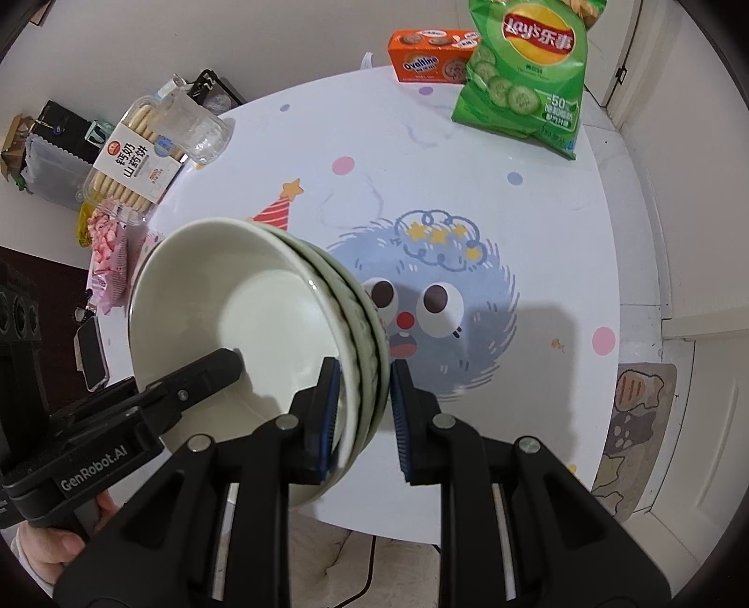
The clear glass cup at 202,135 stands 0.114 meters high.
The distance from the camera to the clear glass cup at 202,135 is 0.317 meters.
